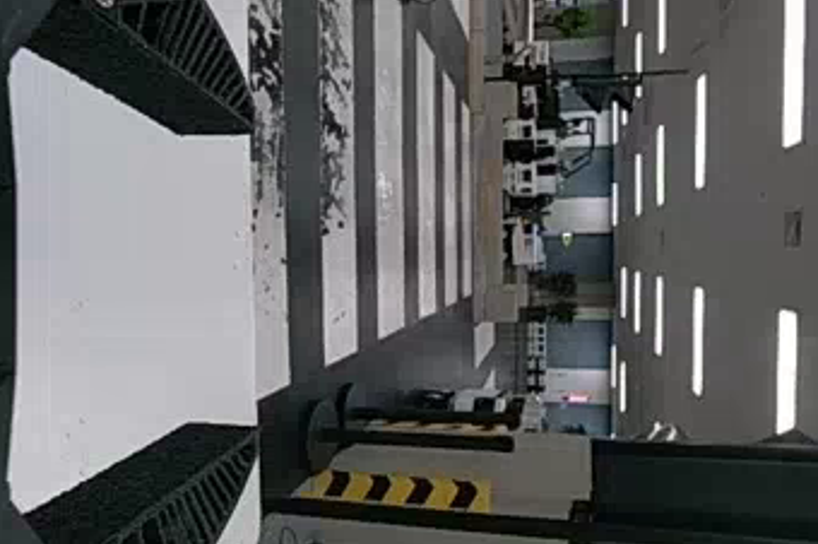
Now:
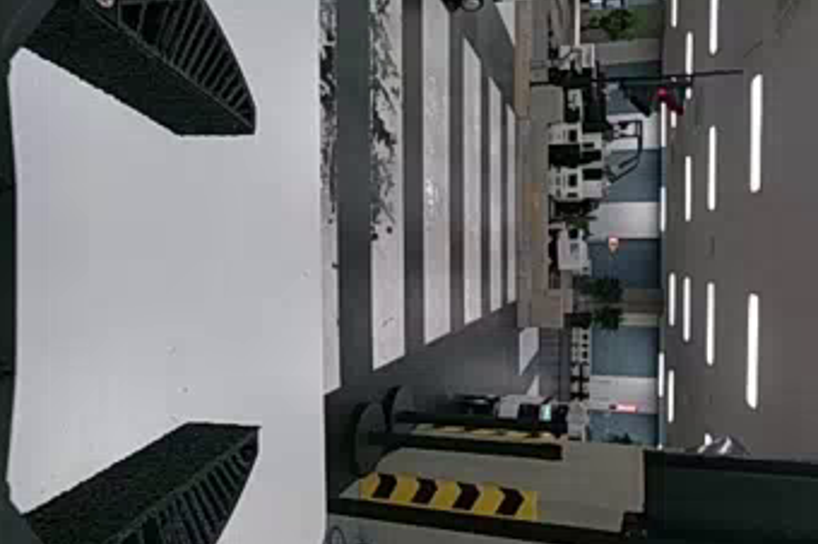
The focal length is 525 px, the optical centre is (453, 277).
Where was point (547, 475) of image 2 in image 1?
[499, 467]
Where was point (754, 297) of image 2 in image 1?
[699, 289]
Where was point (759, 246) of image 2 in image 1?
[703, 241]
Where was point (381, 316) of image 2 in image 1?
[332, 312]
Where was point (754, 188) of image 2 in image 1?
[698, 185]
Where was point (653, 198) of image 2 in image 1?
[605, 194]
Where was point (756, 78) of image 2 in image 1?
[701, 78]
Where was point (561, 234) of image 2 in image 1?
[516, 229]
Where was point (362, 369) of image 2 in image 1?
[312, 366]
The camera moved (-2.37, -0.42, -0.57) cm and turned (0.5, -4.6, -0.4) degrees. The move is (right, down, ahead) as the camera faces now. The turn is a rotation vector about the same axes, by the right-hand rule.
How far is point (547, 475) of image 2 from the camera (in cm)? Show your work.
Match in image 1: (499, 467)
Lens distortion: small
With the camera's turn undone = (499, 467) rotated by (-0.5, 4.6, 0.4) degrees = (541, 475)
Parallax in x = 541 - 547 = -6 px, too small to triangulate
Estimated depth ≈ 240.1 cm
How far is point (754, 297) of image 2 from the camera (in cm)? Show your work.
Match in image 1: (699, 289)
Lens distortion: small
With the camera's turn undone = (699, 289) rotated by (-0.5, 4.6, 0.4) degrees = (752, 296)
Parallax in x = 752 - 754 = -2 px, too small to triangulate
Estimated depth ≈ 574.9 cm
